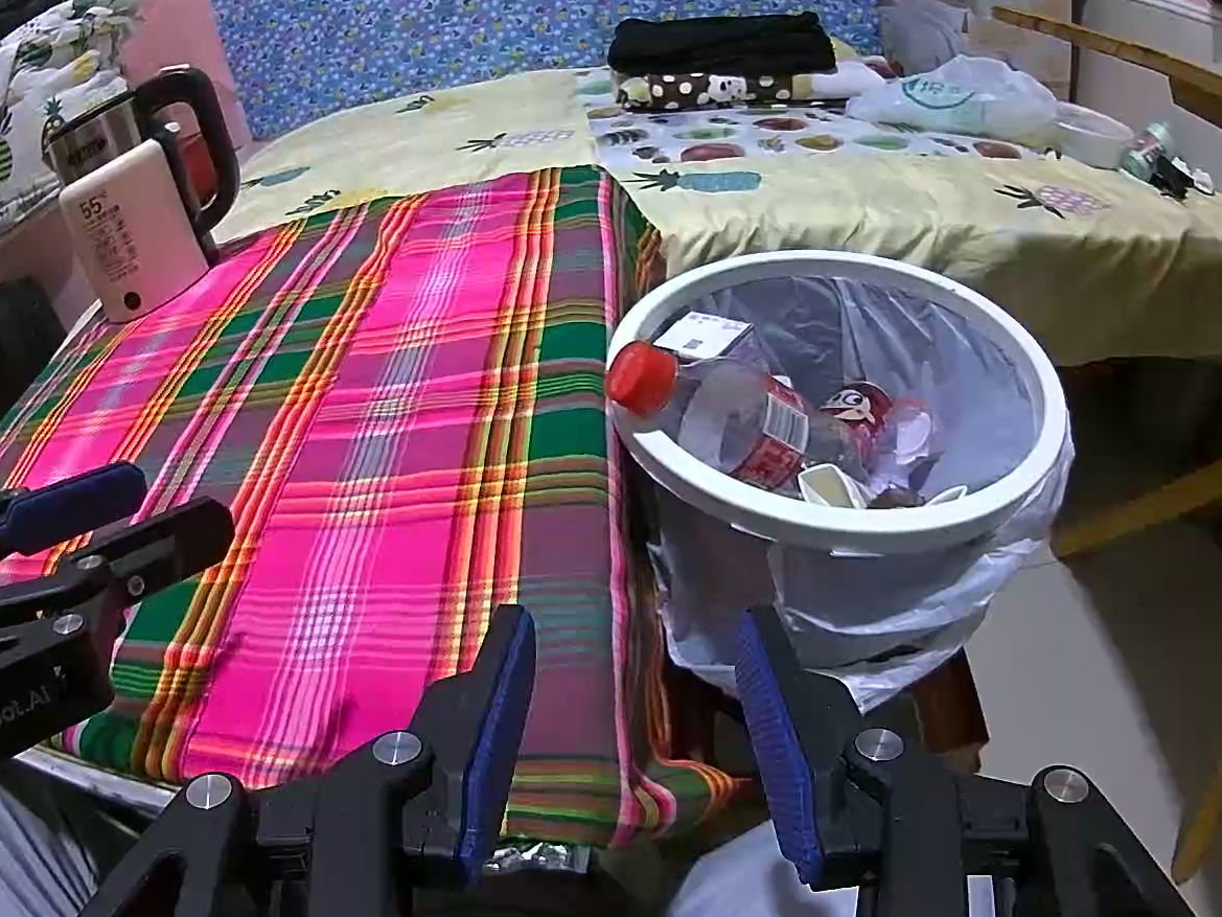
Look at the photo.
Prompt: To grasp the red cap, what opening width is needed? No need to be exact. Use a full sentence.
Response: A grasp on the red cap requires a jaw opening of about 3 cm.

Prompt: In terms of depth, which comes first from the camera: the white-rimmed trash bin or the electric kettle? Use a full sentence.
Response: Measured from the camera, the closer of the white-rimmed trash bin and the electric kettle is the white-rimmed trash bin.

Prompt: What is the direct line distance between the white-rimmed trash bin @ (1054, 412) and the electric kettle @ (139, 209)? No need to be exact. Use a full sentence.
Response: The Euclidean distance from the white-rimmed trash bin to the electric kettle measures 72 cm.

